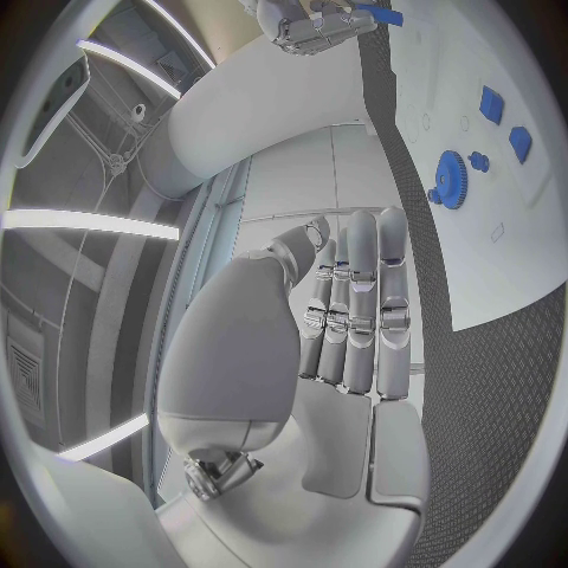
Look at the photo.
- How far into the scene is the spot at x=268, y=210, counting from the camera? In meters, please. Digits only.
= 1.309
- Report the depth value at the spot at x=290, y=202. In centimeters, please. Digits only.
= 125.3
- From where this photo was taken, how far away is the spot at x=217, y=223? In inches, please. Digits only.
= 70.3
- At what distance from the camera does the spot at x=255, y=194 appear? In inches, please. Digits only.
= 55.7
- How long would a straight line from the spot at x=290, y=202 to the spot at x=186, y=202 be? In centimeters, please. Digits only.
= 135.4
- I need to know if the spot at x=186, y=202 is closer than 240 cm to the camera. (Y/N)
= Y
